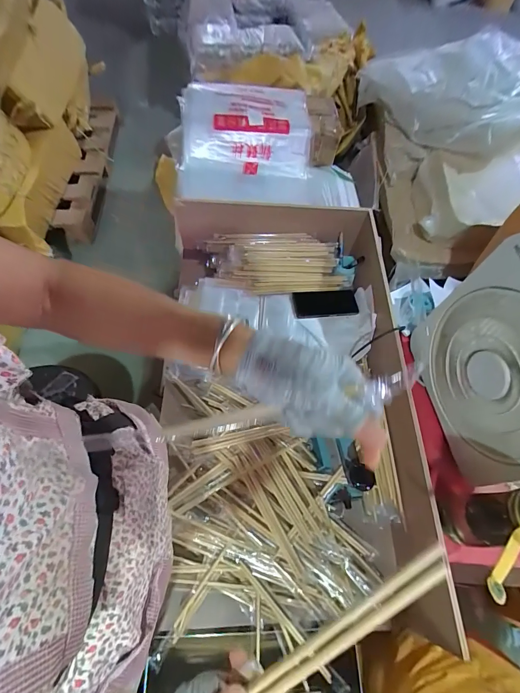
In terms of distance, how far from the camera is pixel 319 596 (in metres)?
0.618

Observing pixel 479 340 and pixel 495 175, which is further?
pixel 495 175

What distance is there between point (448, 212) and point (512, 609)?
1270 millimetres

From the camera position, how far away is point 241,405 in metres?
0.778

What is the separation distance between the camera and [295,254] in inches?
36.61

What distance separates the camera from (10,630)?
0.213 meters

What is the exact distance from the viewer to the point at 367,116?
175.7cm

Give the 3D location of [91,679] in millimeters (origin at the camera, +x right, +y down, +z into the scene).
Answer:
(-151, 299, 306)

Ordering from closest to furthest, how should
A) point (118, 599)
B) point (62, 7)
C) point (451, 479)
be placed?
point (118, 599) < point (451, 479) < point (62, 7)

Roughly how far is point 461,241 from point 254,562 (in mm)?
1335

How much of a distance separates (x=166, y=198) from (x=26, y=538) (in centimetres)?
160.1

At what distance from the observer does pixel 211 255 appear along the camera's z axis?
3.176ft

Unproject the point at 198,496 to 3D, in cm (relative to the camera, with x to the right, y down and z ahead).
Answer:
(-12.4, 30.0, 67.8)

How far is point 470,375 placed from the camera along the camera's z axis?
1.909 ft

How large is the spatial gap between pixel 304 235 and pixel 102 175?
1348 mm

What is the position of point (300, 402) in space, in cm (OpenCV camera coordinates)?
(3.2, 4.4, 26.4)

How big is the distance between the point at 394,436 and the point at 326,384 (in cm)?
49.6

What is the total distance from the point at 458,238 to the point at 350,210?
71.3 centimetres

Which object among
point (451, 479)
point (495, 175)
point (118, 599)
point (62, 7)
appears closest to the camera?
point (118, 599)

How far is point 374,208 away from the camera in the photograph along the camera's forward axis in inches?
62.01

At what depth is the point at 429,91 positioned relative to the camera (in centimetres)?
132.8

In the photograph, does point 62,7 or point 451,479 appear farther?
point 62,7
